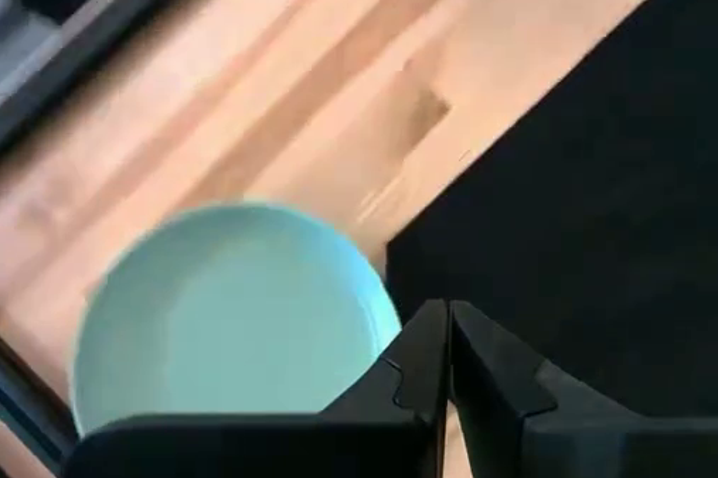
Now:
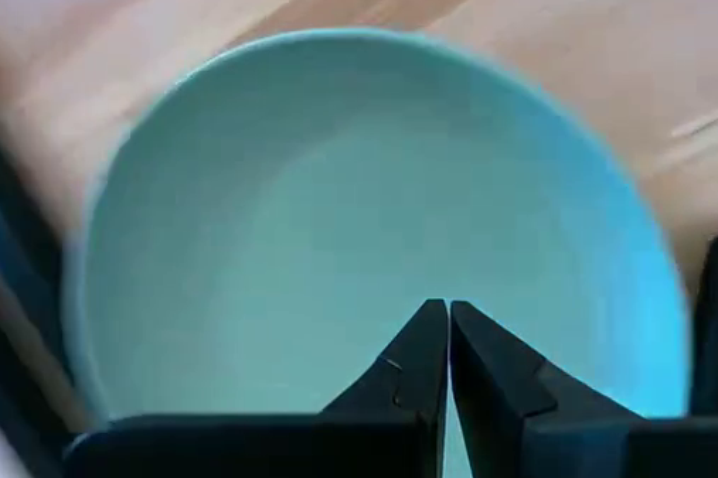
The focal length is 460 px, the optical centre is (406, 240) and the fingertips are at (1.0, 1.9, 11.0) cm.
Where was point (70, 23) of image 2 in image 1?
[38, 258]
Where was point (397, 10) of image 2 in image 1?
[232, 185]
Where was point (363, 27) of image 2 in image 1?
[218, 196]
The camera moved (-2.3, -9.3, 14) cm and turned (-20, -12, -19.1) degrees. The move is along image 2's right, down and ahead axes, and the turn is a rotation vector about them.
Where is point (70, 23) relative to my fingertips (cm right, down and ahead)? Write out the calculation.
Same point in image 1: (38, 258)
Lens distortion: small
With the camera's turn undone = (38, 258) rotated by (20, 12, 19.1) degrees = (189, 0)
Disparity in x = 189 - 70 = 119 px
Pixels from centre = 189 - 406 = -217 px
Depth = (focal length * move right - pixels from centre * move ahead) / disparity = (460 * (-2.3) - (-217) * 14) / 119 = (-1058 - (-3038)) / 119 = 1980 / 119 = 16.6 cm
Right of the camera ≈ -12.3 cm
Down from the camera ≈ -8.0 cm
Offset = (right, down, depth) - fingertips = (-12.3, -8.0, 16.6) - (1.0, 1.9, 11.0) = (-13.3, -9.9, 5.6) cm
Would the fingertips close on that exact spot? no
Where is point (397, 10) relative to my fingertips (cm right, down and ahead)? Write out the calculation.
Same point in image 1: (232, 185)
Lens distortion: small
With the camera's turn undone = (232, 185) rotated by (20, 12, 19.1) degrees = (377, -27)
Disparity in y = -27 - 10 = -37 px
Pixels from centre = -27 - 240 = -267 px
Depth = (focal length * move down - pixels from centre * move ahead) / disparity = (460 * (-9.3) - (-267) * 14) / (-37) = (-4278 - (-3738)) / (-37) = -540 / (-37) = 14.6 cm
Right of the camera = (x - centre x) * depth / focal length = (397 - 406) * 14.6 / 460 = -0.3 cm
Down from the camera = (y - centre y) * depth / focal length = (10 - 240) * 14.6 / 460 = -7.3 cm
Offset = (right, down, depth) - fingertips = (-0.3, -7.3, 14.6) - (1.0, 1.9, 11.0) = (-1.3, -9.2, 3.6) cm
Would the fingertips close on that exact spot? no
